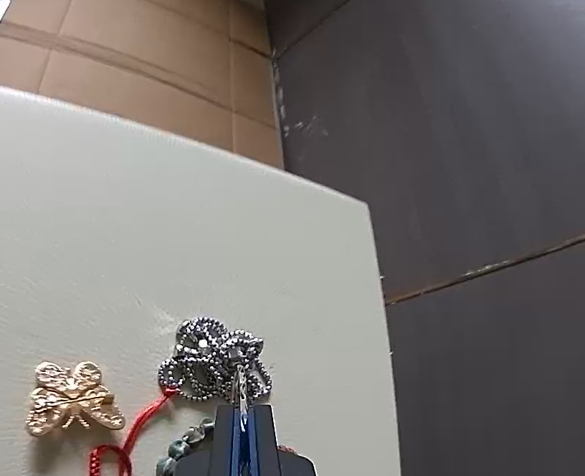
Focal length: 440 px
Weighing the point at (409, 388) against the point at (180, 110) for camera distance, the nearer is the point at (409, 388).
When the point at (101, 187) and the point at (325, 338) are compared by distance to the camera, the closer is the point at (101, 187).
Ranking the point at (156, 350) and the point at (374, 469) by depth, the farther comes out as the point at (374, 469).
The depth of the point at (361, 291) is thirty centimetres.
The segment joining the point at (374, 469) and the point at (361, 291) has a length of twelve centimetres.
